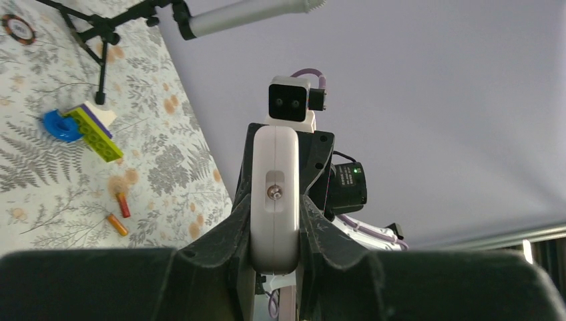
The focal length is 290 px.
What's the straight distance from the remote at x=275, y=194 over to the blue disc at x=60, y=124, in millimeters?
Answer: 441
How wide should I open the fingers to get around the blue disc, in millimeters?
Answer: 32
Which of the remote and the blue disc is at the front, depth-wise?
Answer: remote
